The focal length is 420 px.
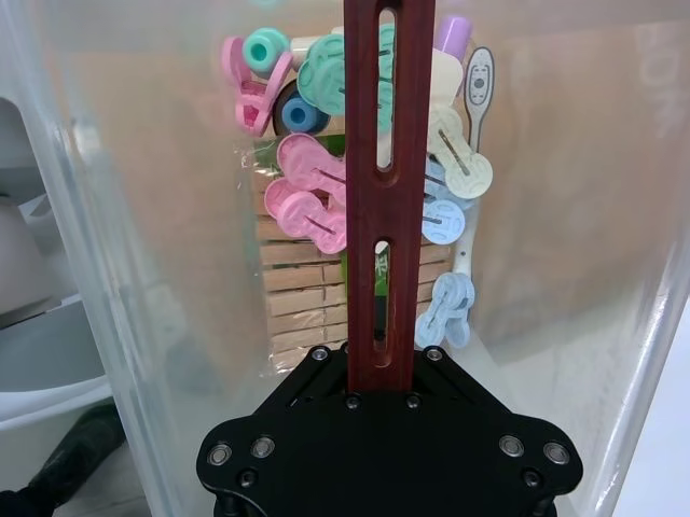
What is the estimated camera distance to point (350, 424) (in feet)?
0.39

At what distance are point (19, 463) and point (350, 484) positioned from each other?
48.56 inches

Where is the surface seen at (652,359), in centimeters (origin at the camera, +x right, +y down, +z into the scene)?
(28.3, 9.1, 38.2)

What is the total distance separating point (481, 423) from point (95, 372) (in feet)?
1.29

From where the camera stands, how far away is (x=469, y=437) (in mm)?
113

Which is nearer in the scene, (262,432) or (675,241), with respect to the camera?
(262,432)

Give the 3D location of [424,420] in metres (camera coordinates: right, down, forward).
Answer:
(0.023, 0.045, 0.118)

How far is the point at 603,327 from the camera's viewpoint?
15.38 inches

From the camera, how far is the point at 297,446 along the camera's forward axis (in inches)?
4.41

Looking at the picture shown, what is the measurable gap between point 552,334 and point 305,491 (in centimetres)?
35.5

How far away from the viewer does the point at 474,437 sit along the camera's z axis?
0.11m

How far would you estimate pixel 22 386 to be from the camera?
0.35 m

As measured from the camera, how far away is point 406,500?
9.8 cm

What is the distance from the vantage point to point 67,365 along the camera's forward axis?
37.4 centimetres

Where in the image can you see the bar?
[387,195]

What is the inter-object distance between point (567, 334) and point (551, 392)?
0.184ft

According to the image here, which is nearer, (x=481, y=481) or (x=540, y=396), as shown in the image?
(x=481, y=481)

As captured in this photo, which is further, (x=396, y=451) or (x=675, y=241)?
(x=675, y=241)
